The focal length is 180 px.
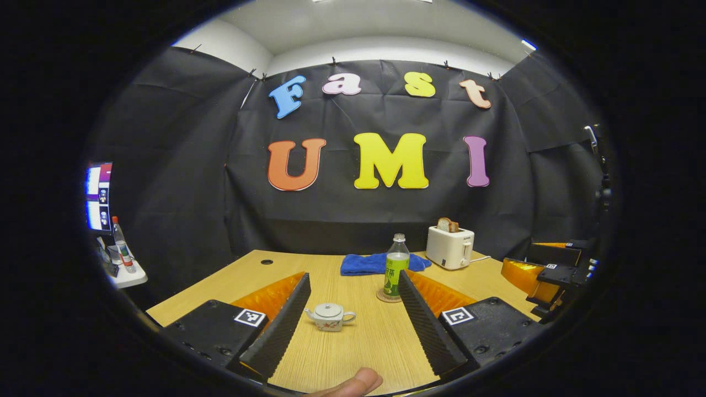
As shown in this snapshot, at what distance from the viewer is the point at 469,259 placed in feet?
1.662

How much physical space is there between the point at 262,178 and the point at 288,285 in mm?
811

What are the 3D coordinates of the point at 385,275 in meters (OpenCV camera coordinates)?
(0.083, 0.218, 0.401)

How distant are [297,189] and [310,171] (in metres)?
0.114

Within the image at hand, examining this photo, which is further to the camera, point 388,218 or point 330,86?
point 330,86

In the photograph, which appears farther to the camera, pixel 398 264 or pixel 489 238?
pixel 489 238

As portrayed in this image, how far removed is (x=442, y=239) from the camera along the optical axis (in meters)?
0.567

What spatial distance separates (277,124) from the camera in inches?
32.61

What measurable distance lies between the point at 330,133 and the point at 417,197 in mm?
542

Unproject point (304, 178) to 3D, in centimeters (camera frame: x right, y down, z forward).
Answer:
(-22.4, -11.3, 78.4)

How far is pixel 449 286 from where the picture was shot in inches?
16.31

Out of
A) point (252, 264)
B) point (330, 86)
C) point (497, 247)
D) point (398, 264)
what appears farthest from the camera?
point (330, 86)

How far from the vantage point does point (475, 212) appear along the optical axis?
71.9cm

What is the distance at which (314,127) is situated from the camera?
32.06 inches

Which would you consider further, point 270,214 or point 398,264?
point 270,214

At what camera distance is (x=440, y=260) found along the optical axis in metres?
0.560

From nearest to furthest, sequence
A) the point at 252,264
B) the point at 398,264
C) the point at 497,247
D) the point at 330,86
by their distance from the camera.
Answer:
the point at 398,264
the point at 252,264
the point at 497,247
the point at 330,86

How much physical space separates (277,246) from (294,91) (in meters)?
1.013

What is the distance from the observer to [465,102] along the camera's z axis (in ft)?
2.284

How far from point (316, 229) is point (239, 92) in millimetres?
1123

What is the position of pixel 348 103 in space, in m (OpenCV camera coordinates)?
(-0.022, -0.577, 0.791)

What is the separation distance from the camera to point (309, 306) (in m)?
0.350

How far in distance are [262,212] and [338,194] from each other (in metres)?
0.392
